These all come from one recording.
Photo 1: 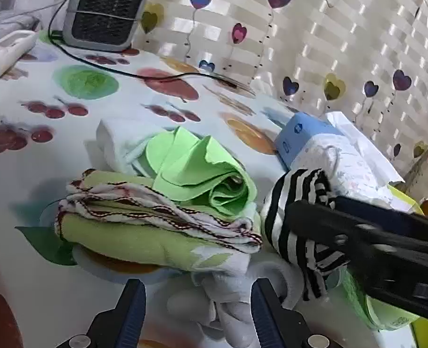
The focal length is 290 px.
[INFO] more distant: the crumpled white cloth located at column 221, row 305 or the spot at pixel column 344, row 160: The spot at pixel column 344, row 160
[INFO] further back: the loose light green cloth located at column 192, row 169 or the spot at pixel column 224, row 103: The spot at pixel column 224, row 103
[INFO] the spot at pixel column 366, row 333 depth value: 20.2cm
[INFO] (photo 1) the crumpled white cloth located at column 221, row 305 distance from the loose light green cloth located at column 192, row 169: 7.9cm
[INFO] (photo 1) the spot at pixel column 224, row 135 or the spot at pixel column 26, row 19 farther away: The spot at pixel column 26, row 19
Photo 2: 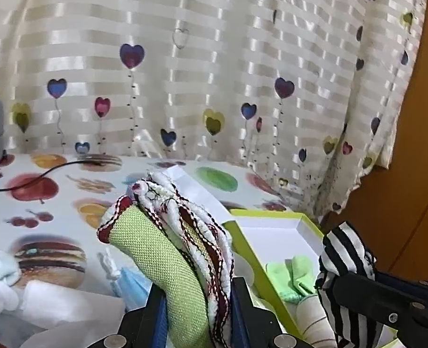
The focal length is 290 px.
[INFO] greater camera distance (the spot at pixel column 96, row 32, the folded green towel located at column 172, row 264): The spot at pixel column 96, row 32
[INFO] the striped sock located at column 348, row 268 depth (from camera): 13.5cm
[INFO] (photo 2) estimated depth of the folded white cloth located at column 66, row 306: 22.3cm
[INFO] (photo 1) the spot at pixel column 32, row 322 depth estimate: 11.2cm
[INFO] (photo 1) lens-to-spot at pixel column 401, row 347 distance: 20.6cm
